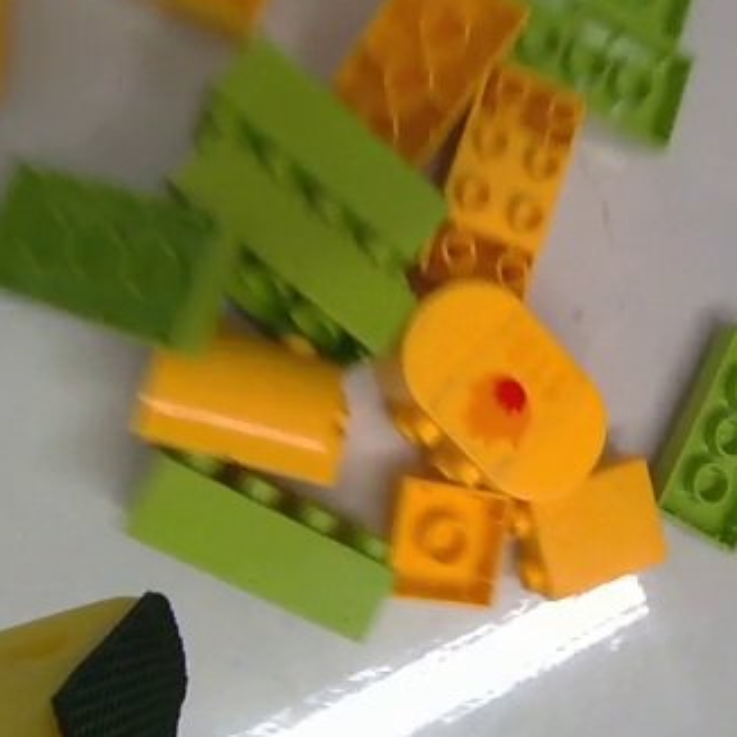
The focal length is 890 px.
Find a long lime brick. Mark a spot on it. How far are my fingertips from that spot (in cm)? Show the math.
Where the fingertips would meet: at (481, 639), depth ~ 9.4 cm
Long lime brick: at (267, 541), depth ~ 20.6 cm
Ahead = object depth - fingertip depth = 20.6 - 9.4 = 11.2 cm
Right of the fingertips ~ -4.8 cm
Down from the fingertips ~ 1.9 cm
Total distance = sqrt(ahead**2 + right**2 + down**2) = sqrt(11.2**2 + (-4.8)**2 + 1.9**2) = 12.3 cm
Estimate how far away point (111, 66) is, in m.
0.23
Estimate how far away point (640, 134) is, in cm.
26.7
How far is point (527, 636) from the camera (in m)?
0.26
